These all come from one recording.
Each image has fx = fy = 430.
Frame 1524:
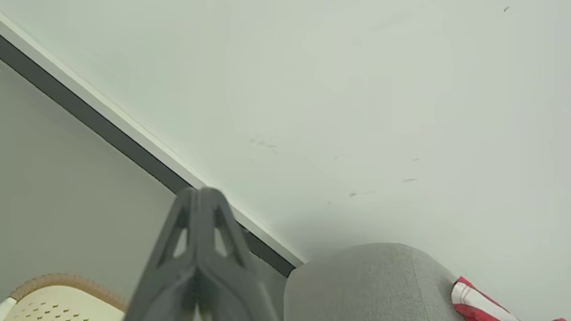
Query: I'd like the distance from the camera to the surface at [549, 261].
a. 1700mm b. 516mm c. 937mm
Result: c
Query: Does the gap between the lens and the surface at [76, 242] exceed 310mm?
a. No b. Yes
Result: b
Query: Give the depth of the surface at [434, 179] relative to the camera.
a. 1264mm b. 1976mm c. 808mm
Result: c
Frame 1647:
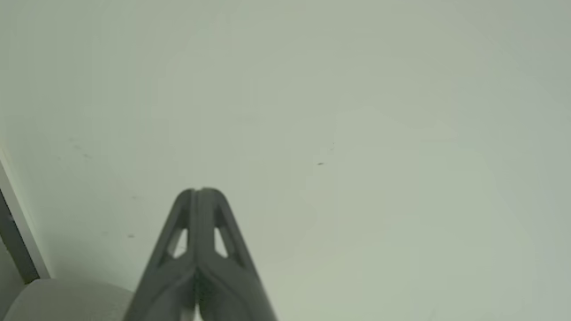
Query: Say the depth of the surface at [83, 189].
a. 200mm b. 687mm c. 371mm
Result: b
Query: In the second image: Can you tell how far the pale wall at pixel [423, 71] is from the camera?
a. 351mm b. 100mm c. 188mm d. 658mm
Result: d
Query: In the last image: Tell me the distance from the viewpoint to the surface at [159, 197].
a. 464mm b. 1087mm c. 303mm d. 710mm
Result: d
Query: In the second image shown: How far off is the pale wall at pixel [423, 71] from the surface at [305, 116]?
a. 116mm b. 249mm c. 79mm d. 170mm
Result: d
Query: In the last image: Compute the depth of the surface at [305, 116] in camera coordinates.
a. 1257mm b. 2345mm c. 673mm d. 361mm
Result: c
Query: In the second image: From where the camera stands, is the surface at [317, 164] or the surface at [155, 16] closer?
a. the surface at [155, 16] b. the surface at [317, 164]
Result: a
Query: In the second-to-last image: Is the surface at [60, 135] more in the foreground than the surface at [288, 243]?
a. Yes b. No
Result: a
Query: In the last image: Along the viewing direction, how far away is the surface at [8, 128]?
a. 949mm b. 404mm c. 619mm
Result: c
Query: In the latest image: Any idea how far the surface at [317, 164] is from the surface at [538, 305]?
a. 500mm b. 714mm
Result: a
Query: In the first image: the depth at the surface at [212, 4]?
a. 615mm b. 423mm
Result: a
